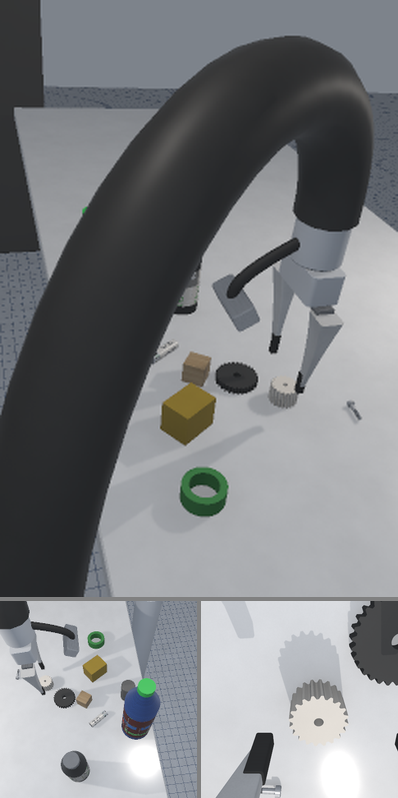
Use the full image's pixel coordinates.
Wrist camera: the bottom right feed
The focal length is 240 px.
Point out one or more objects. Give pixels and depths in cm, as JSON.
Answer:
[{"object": "bolt", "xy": [272, 791], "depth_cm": 19.9}, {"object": "gear", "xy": [316, 708], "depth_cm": 14.2}]

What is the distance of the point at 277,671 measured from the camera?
157 mm

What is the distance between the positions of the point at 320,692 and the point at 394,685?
54 mm

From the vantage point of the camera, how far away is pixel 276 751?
0.188 metres

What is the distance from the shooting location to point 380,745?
183 millimetres

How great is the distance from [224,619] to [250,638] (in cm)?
1.8

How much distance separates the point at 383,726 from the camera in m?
0.175

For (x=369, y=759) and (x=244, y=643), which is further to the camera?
(x=369, y=759)

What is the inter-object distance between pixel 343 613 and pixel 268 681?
6.3 cm

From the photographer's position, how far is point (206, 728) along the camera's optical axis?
179 millimetres

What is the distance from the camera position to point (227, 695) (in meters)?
0.166

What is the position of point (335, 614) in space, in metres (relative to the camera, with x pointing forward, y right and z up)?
(0.139, 0.021, 0.049)

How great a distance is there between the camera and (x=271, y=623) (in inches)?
5.63

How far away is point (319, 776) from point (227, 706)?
92mm

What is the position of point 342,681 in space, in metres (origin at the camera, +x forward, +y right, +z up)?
(0.159, 0.028, 0.012)

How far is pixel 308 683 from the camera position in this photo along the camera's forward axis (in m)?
0.160

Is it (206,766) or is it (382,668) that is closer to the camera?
(382,668)
